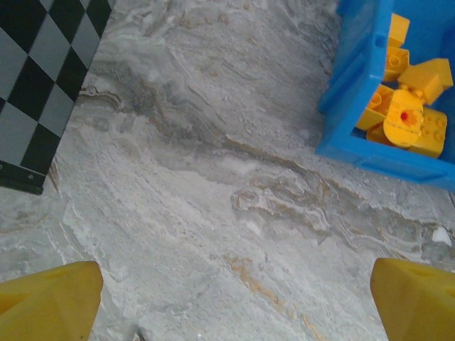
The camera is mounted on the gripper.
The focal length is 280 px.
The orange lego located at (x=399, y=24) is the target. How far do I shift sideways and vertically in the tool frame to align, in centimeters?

right 18.0 cm; up 8.6 cm

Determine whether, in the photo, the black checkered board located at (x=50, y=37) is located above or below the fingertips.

above

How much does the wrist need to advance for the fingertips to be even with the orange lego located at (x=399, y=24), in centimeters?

27.6 cm

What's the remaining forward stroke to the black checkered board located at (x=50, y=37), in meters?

0.185 m

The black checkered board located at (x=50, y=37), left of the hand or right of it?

left

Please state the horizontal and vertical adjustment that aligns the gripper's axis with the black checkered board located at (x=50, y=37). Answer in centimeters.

left 15.4 cm; up 7.3 cm

